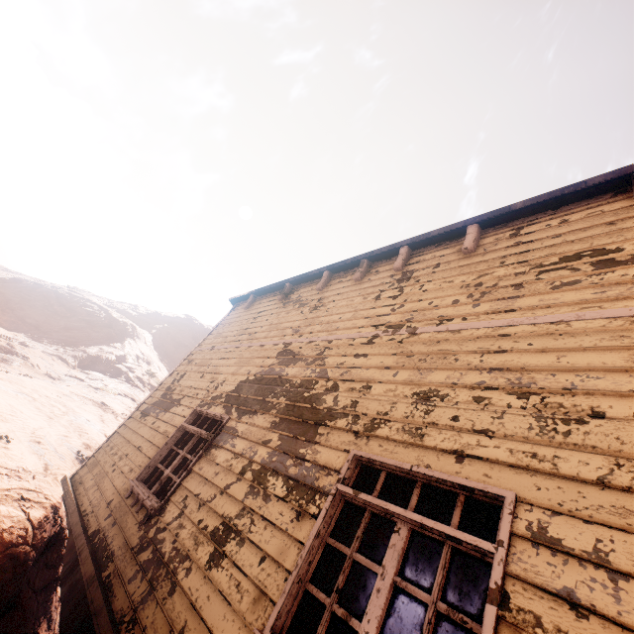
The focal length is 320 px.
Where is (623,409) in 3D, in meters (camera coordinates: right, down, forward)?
(2.00, 0.61, 2.07)

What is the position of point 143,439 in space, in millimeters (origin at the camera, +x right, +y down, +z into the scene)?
(-3548, 2497, 6469)

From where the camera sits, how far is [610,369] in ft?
7.51

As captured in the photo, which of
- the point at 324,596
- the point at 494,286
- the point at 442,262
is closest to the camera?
the point at 324,596

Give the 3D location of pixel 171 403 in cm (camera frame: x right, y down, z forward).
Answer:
(-323, 193, 706)

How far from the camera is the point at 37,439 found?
35.9 feet

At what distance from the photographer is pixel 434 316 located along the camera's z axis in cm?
393

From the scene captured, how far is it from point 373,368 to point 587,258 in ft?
8.09

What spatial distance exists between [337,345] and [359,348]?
48cm

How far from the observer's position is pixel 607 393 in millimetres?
2184

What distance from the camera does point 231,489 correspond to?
3.70 m

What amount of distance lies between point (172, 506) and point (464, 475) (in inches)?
146

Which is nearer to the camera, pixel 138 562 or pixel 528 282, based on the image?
pixel 528 282

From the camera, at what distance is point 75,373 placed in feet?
71.6

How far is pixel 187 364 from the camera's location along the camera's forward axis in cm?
860

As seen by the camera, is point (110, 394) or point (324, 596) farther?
point (110, 394)

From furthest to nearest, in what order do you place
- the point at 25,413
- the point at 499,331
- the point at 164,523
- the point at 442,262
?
1. the point at 25,413
2. the point at 442,262
3. the point at 164,523
4. the point at 499,331

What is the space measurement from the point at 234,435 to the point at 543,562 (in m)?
3.75

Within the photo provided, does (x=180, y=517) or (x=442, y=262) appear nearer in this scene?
(x=180, y=517)

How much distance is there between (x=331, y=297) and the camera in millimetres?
6297

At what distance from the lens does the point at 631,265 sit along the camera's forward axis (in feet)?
9.30

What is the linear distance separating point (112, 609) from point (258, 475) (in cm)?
199

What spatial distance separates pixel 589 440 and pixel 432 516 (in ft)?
3.95
